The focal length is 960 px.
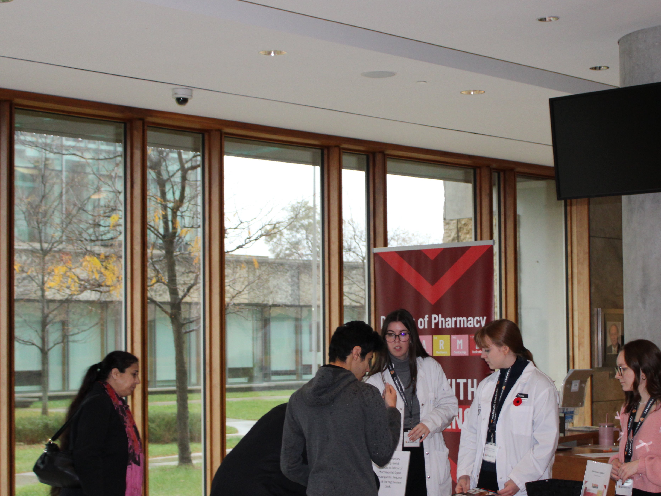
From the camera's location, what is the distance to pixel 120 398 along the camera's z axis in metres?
4.40

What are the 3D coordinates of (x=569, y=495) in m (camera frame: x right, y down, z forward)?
(1.01, 1.05, 3.98)

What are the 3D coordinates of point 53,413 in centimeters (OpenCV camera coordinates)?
(-218, 130, 762)

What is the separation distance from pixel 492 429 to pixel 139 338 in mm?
4055

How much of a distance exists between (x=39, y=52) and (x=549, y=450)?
13.8 feet

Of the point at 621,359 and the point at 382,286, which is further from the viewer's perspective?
the point at 382,286

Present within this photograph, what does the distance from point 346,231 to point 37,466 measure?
5698mm

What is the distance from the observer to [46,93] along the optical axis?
7584 mm

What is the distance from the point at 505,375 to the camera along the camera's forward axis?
15.6ft

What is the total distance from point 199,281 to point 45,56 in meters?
2.59

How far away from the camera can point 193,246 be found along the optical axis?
848 cm

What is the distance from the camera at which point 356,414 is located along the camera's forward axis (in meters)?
3.76

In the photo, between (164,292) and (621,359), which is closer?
(621,359)

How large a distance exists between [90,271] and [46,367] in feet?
2.75

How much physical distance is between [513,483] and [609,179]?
2.21 metres

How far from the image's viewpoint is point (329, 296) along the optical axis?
9266mm

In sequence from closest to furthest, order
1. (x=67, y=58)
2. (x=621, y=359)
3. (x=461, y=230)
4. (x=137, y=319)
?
(x=621, y=359) < (x=67, y=58) < (x=137, y=319) < (x=461, y=230)

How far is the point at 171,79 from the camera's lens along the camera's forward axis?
7163 mm

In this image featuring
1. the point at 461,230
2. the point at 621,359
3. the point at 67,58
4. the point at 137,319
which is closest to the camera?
the point at 621,359

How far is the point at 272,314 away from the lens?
350 inches

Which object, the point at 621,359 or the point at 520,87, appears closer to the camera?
the point at 621,359

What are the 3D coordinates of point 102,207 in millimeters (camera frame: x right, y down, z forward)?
(-1857, -330, 7971)

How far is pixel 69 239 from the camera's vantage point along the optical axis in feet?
25.5
